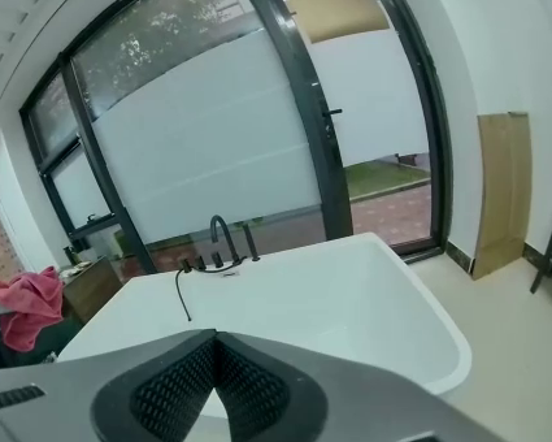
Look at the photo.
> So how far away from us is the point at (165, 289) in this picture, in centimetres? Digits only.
93.5
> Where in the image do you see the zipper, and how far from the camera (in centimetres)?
No zipper in this image
